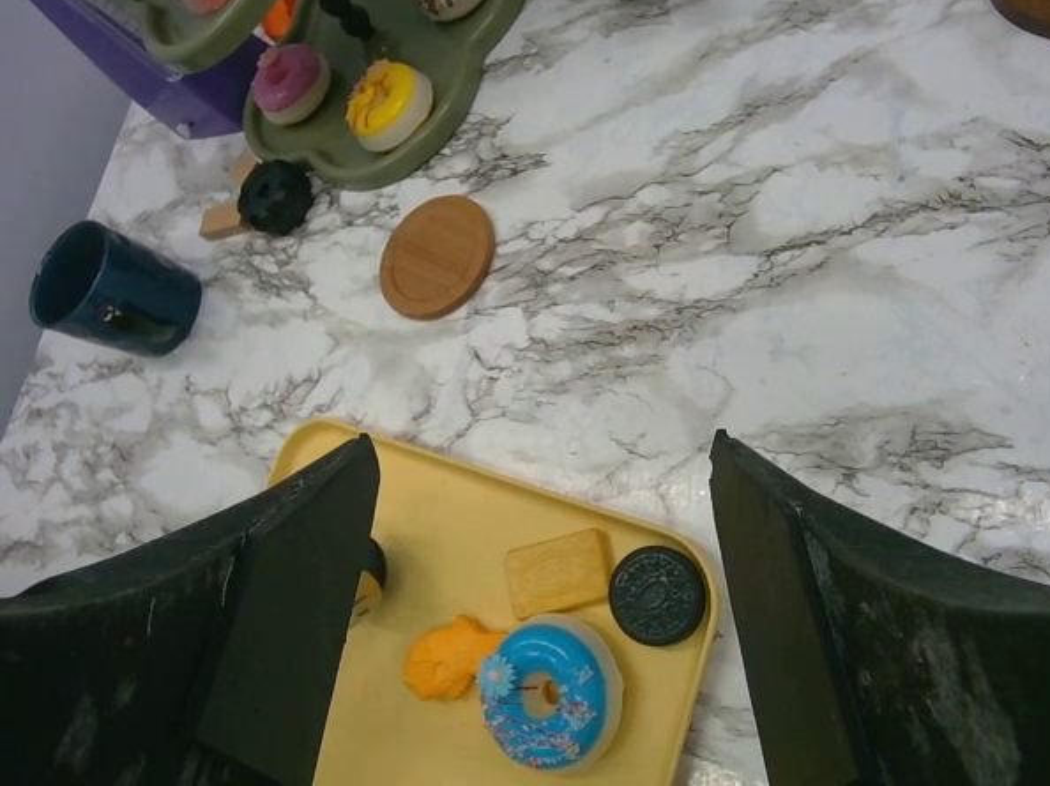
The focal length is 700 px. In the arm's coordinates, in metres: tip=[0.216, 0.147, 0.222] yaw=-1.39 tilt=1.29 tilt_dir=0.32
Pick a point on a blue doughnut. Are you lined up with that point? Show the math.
Blue doughnut: pixel (563, 737)
Where the gripper would land if it went straight down: (754, 559)
Offset right in the image ≈ -0.085 m
Offset up in the image ≈ -0.075 m
Image right, in the arm's axes = (cos(yaw), sin(yaw)) = (cos(-1.39), sin(-1.39)) = (0.180, -0.984)
Image up, in the arm's axes = (-sin(yaw), cos(yaw)) = (0.984, 0.180)
Move = offset right × image right + offset up × image up = -0.085 × (0.180, -0.984) + (-0.075) × (0.984, 0.180) = (-0.089, 0.070) m
Target = tip + move = (0.216, 0.147) + (-0.089, 0.070) = (0.127, 0.217) m
Length of the move = √((-0.089)² + 0.070²) = 0.113 m
Lined up (within 0.02 m)? 0.113 ≥ 0.02, so no
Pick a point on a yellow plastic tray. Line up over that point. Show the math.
Yellow plastic tray: pixel (449, 520)
Where the gripper would land if it went straight down: (754, 559)
Offset right in the image ≈ -0.170 m
Offset up in the image ≈ 0.032 m
Image right, in the arm's axes = (cos(yaw), sin(yaw)) = (cos(-1.39), sin(-1.39)) = (0.180, -0.984)
Image up, in the arm's axes = (-sin(yaw), cos(yaw)) = (0.984, 0.180)
Move = offset right × image right + offset up × image up = -0.170 × (0.180, -0.984) + 0.032 × (0.984, 0.180) = (0.001, 0.173) m
Target = tip + move = (0.216, 0.147) + (0.001, 0.173) = (0.217, 0.320) m
Length of the move = √(0.001² + 0.173²) = 0.173 m
Lined up already (within 0.02 m)? 0.173 ≥ 0.02, so no
